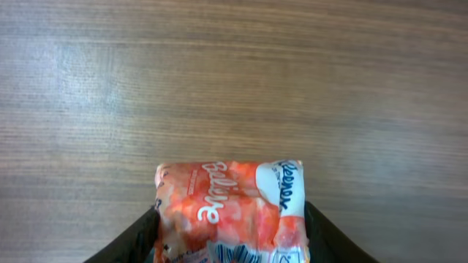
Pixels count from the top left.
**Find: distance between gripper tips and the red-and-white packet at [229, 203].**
About 2.0cm

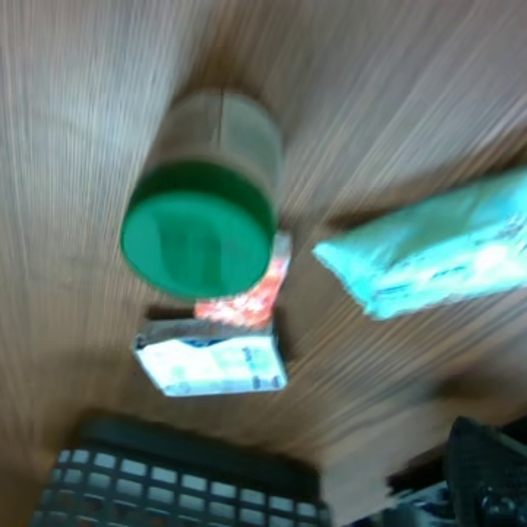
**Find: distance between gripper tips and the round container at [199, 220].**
About 10.8cm

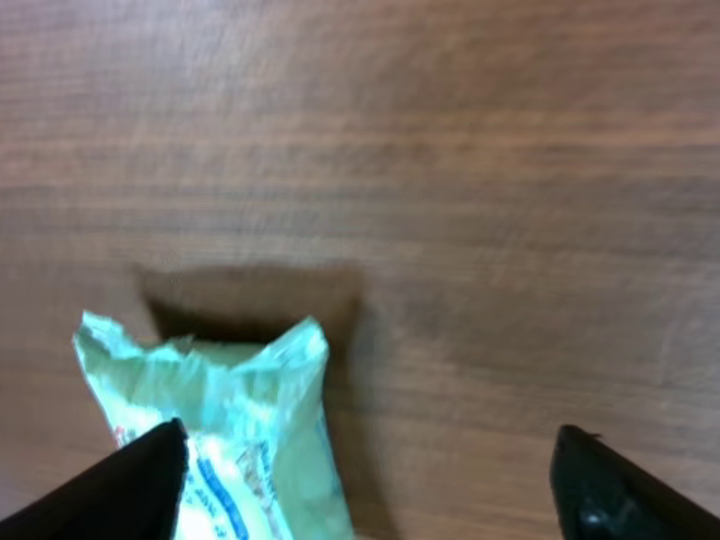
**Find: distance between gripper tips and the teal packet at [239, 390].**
About 5.7cm

